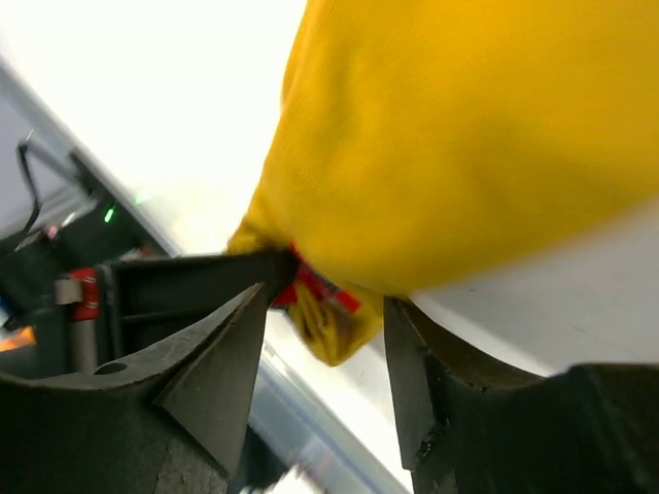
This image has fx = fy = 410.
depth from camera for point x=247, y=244 Approximately 192 millimeters.
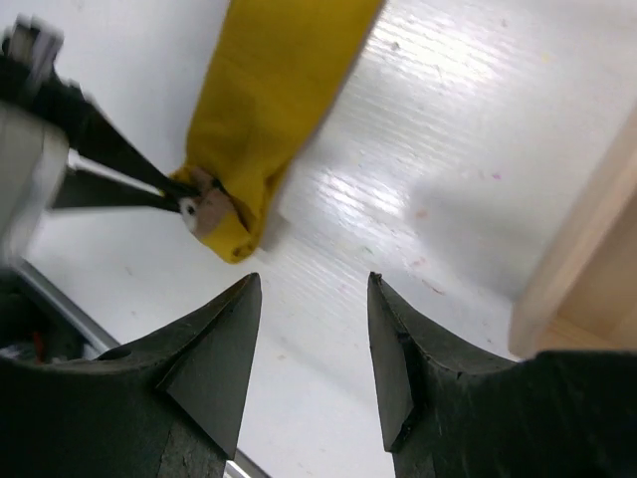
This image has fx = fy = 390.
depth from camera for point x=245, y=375 Approximately 123 millimeters.
